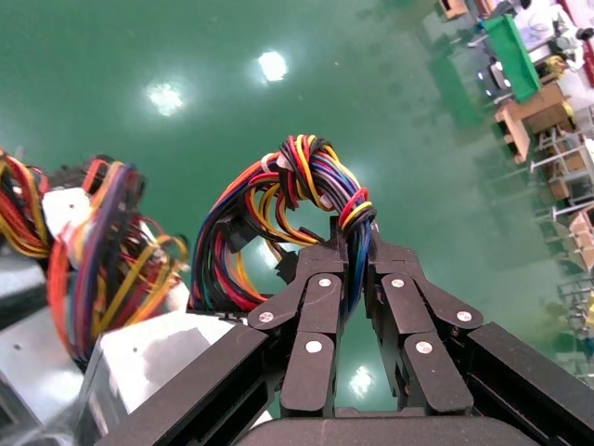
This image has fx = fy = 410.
the spot at [287, 315] / the spot at [428, 384] distance (inches): 1.6
the spot at [45, 308] / the spot at [0, 356] distance (inches): 1.8
the spot at [22, 274] camera range (inches): 11.6
deeper of the spot at [428, 384] and the spot at [45, 308]: spot at [45, 308]
larger camera distance the spot at [287, 315] or the spot at [0, 356]: spot at [0, 356]
